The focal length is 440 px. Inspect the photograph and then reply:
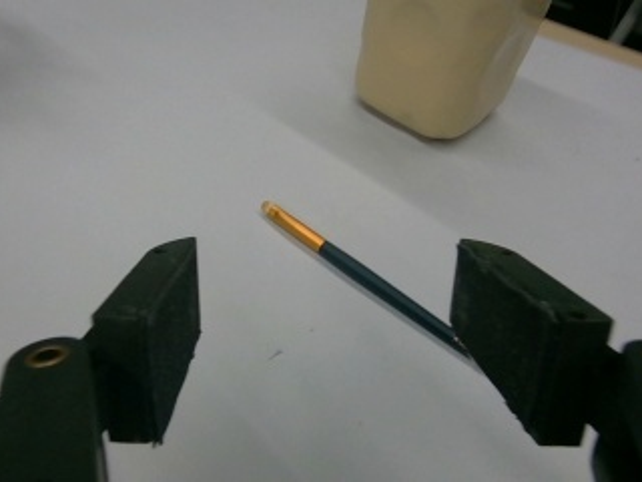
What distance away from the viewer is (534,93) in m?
0.33

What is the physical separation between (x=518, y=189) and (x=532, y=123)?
0.243ft

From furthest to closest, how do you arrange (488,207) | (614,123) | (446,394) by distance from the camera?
(614,123) → (488,207) → (446,394)

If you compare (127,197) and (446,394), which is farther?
(127,197)

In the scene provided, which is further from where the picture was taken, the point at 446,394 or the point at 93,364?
the point at 446,394

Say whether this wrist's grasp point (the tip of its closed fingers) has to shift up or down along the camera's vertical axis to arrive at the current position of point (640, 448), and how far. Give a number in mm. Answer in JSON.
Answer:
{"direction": "down", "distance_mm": 19}

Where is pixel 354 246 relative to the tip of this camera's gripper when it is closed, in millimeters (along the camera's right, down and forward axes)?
(16, -4, 107)

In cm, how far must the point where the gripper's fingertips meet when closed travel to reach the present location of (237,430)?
8.2

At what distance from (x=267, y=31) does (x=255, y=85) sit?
0.289 feet

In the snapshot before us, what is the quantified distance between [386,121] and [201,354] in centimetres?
19.5

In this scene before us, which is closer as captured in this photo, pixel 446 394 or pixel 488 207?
pixel 446 394

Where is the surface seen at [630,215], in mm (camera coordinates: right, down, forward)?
(171, -14, 254)

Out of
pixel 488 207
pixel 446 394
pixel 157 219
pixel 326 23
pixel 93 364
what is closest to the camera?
pixel 93 364

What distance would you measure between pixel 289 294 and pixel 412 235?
0.239 feet

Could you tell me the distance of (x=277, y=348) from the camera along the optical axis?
18.0cm

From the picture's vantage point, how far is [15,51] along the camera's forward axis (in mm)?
311

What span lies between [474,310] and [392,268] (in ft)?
0.39

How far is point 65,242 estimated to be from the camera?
0.20m

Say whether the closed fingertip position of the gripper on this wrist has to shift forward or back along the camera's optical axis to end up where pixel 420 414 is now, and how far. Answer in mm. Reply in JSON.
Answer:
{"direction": "forward", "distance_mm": 56}

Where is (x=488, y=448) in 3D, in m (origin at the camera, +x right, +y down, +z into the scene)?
(0.061, 0.076, 0.163)

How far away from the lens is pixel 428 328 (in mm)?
191

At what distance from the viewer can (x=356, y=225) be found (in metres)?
0.23

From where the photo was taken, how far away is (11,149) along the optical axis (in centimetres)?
24.2

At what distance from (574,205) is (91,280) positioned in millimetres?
257

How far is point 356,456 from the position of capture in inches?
6.14

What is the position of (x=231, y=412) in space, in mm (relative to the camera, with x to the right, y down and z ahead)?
(-33, 64, 161)

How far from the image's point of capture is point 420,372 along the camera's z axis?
0.18m
